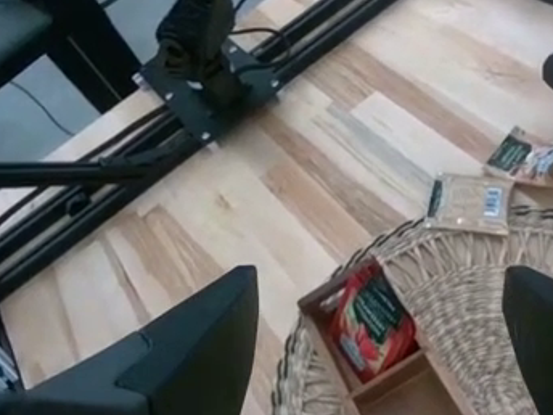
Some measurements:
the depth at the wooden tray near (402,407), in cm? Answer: 40.3 centimetres
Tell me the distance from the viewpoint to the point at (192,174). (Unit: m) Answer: 0.639 metres
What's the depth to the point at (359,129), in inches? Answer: 23.0 inches
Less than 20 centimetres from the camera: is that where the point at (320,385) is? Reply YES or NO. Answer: NO
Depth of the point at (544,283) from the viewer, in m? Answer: 0.090 metres
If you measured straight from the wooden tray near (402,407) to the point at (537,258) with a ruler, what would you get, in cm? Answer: 17.3 centimetres
